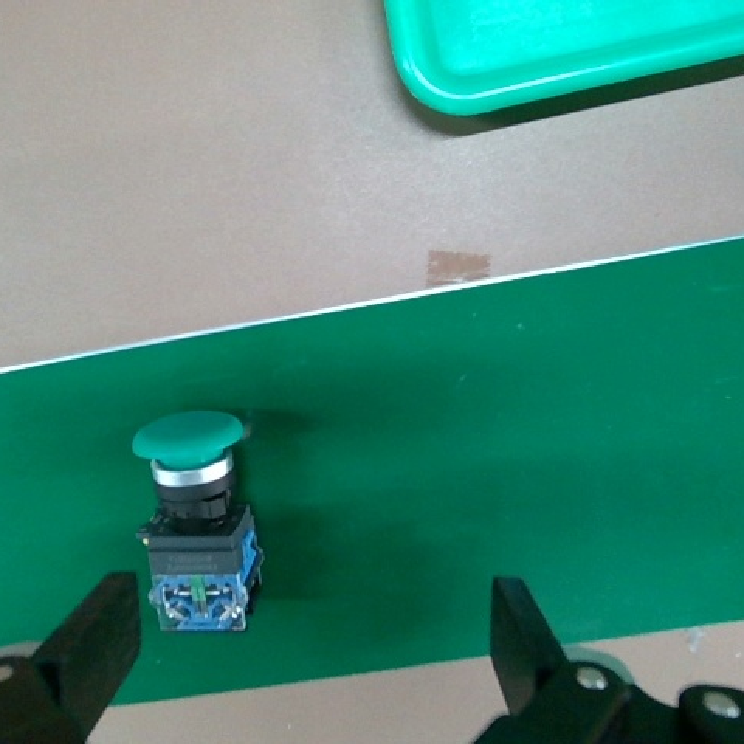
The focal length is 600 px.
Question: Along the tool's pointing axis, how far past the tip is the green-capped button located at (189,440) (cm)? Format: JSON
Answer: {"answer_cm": 5.6}

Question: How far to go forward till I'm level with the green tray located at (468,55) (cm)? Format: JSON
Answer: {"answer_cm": 12.7}

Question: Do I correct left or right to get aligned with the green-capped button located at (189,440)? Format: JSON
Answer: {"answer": "left"}

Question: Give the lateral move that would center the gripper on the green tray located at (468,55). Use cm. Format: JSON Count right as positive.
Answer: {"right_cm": 6.1}

